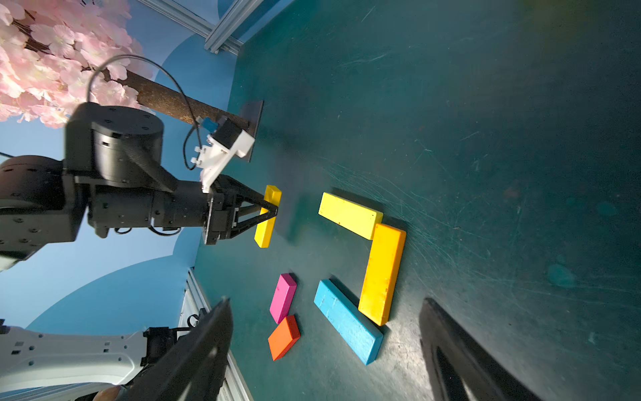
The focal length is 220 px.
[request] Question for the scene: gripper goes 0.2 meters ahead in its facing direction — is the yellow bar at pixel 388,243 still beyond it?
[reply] no
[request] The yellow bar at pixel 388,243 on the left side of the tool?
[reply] no
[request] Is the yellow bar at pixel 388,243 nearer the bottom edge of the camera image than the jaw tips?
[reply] no
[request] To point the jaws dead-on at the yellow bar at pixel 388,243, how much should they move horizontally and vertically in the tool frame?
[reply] right 0.067 meters; down 0.053 meters
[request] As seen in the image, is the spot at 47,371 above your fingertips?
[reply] no
